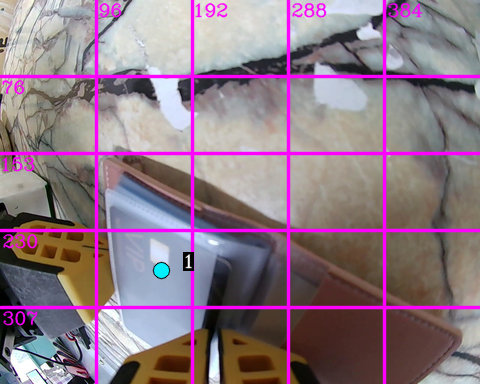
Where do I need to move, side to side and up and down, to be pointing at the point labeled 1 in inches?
left: 0.9, up: 0.7

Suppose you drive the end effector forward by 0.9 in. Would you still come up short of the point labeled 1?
nope

